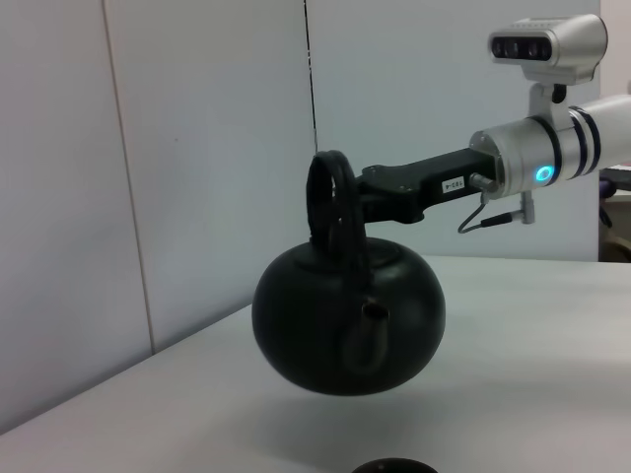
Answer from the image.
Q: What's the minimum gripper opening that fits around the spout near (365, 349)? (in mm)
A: 25 mm
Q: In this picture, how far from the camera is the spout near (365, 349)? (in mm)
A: 354 mm
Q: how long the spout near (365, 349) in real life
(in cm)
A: 4.4 cm
